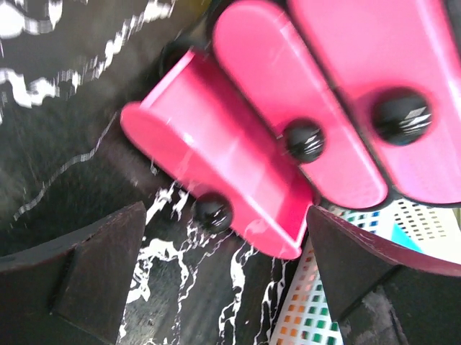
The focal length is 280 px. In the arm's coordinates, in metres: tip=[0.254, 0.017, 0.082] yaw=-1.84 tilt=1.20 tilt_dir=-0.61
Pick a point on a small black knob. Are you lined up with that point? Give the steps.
Small black knob: pixel (212, 210)
Spot straight below the gripper: (156, 217)
Error right in the image ~ 0.021 m
Error up in the image ~ 0.005 m
Image right, in the arm's axes = (cos(yaw), sin(yaw)) = (cos(-1.84), sin(-1.84)) = (-0.266, -0.964)
Image up, in the arm's axes = (-sin(yaw), cos(yaw)) = (0.964, -0.266)
Move = error right * image right + error up * image up = 0.021 * (-0.266, -0.964) + 0.005 * (0.964, -0.266) = (-0.001, -0.022) m
New position = tip + move = (0.254, 0.017) + (-0.001, -0.022) = (0.253, -0.005) m
Distance to move = sqrt((-0.001)**2 + (-0.022)**2) = 0.022 m
Lined up (within 0.02 m)? 0.022 >= 0.02, so no
